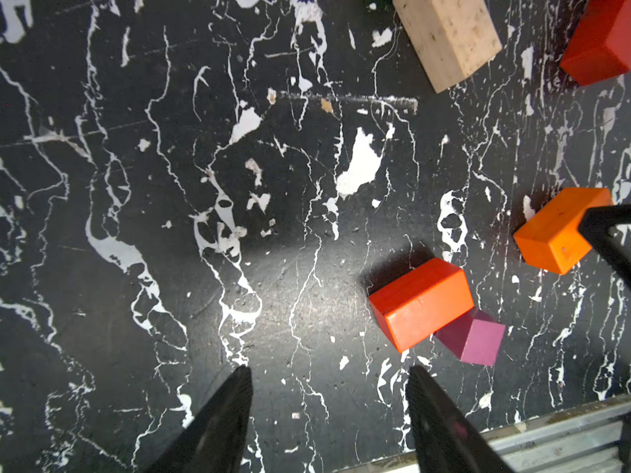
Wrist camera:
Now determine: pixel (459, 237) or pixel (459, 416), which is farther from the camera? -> Pixel (459, 237) is more distant.
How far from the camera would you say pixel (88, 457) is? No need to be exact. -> Roughly 173 millimeters.
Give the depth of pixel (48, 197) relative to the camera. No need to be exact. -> The depth is 147 millimeters.
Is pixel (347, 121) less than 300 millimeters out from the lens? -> yes
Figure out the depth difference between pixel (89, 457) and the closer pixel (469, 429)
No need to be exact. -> Looks like 109 millimeters.
